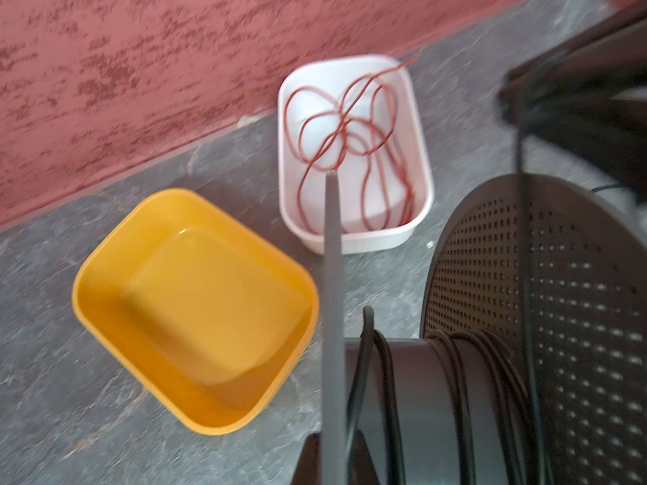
[request] Which would the camera see as farther away: the black spool @ x=590, y=375 or the point at x=267, y=464?
[reply] the point at x=267, y=464
[request] What's the z-distance of the point at x=53, y=214 from the camera, in mm?
[reply] 491 mm
[request] Give me the depth of the point at x=546, y=112. Use mm.
[reply] 130 mm
[request] What distance is the point at x=66, y=212 from the camera at, in mm?
[reply] 489 mm
